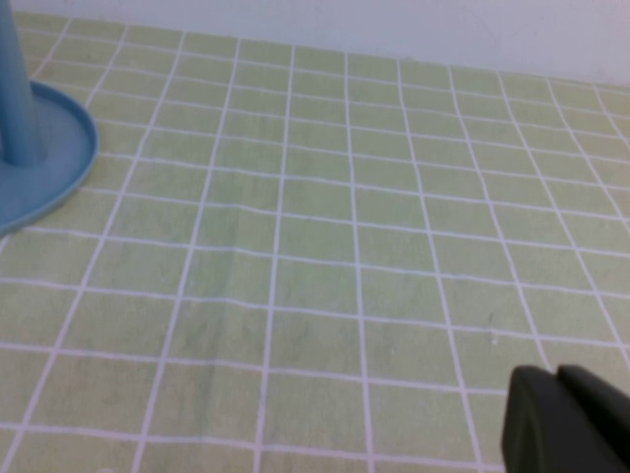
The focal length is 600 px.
By my estimate, the point at <453, 349> is 13.0 in from the camera.
A straight line from the point at <81, 16> to the point at <229, 261> would be 12.9 in long.
From the viewpoint of this photo, the point at <410, 168> is 17.9 in away.
Between the point at <36, 319> and the point at <425, 63>, the one lying at greater depth is the point at <425, 63>.
Checking the point at <81, 16> against the point at <229, 261>, the farther from the camera turns out to be the point at <81, 16>.
